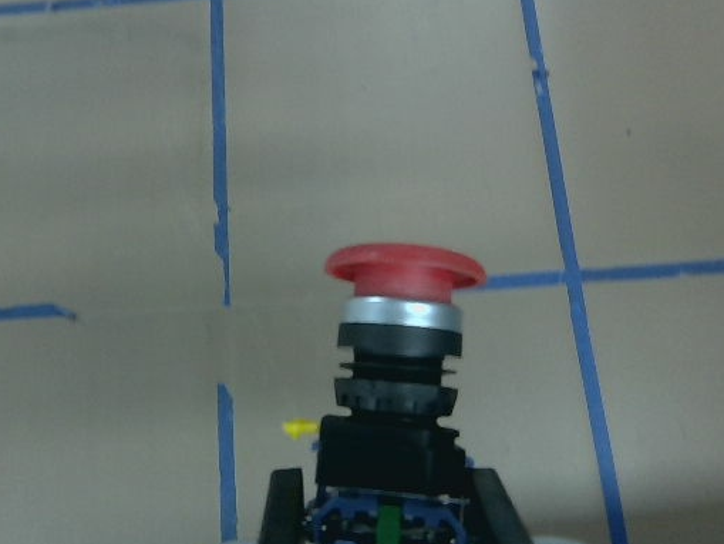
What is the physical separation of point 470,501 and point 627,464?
0.320m

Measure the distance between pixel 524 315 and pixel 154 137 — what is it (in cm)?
29.6

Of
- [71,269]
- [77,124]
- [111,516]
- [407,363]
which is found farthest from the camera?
[77,124]

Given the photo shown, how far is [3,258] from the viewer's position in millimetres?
460

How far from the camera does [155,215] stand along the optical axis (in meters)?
0.468

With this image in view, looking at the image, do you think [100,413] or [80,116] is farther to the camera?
[80,116]

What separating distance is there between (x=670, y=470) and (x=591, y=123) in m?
0.244

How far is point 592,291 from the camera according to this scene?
456 millimetres

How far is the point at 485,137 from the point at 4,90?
367mm

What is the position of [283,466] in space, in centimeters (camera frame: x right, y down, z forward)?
(-5.1, 12.5, 42.3)

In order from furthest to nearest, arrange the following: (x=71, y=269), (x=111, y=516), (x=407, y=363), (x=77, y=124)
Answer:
(x=77, y=124)
(x=71, y=269)
(x=111, y=516)
(x=407, y=363)

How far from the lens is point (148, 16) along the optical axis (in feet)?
1.679

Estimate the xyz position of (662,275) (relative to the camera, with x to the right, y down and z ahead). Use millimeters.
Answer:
(204, 2, 459)

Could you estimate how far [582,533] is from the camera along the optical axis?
1.360ft

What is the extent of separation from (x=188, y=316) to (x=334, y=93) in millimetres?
198

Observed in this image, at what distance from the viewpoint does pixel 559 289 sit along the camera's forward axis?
456 mm

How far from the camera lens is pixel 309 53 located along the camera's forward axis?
1.652ft

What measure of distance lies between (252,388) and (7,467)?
0.550ft

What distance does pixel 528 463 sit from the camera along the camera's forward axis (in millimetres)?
425

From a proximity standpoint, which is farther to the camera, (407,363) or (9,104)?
(9,104)

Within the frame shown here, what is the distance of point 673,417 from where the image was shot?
1.423 feet

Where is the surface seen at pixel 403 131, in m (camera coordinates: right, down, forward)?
(0.030, -0.103, 0.487)

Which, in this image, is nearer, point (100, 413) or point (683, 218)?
point (100, 413)
